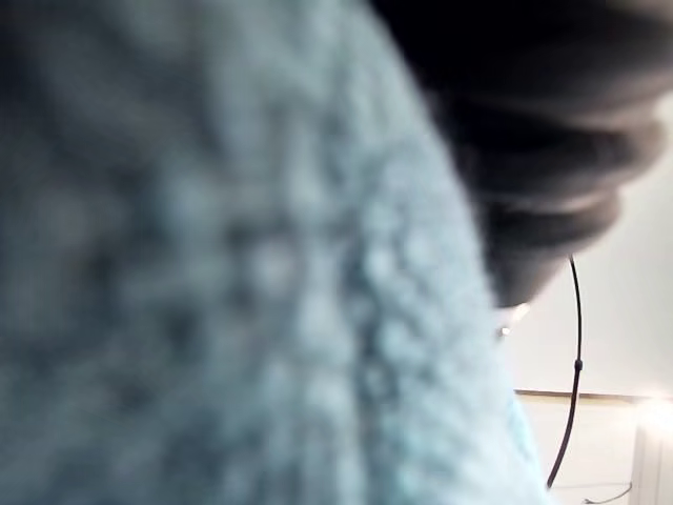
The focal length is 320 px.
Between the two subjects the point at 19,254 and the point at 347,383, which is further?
the point at 347,383

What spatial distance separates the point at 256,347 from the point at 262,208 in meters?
0.029

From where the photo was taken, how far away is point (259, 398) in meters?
0.060

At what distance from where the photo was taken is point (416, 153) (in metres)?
0.094

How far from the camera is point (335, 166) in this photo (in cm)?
7.8

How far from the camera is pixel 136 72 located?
0.056 meters

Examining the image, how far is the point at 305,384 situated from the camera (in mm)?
66

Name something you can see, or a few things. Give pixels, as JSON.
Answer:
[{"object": "cover", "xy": [536, 136]}]

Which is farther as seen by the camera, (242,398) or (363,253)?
(363,253)

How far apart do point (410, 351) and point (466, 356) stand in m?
0.021

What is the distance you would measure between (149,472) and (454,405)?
68mm

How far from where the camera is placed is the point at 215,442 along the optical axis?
0.178 ft

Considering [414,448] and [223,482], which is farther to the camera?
[414,448]

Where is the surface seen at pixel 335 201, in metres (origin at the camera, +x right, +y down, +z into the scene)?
(-0.002, -0.015, 0.077)

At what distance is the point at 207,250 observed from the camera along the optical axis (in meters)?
0.061

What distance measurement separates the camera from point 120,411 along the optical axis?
49 mm

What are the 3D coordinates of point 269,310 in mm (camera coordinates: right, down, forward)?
(-15, 10, 66)
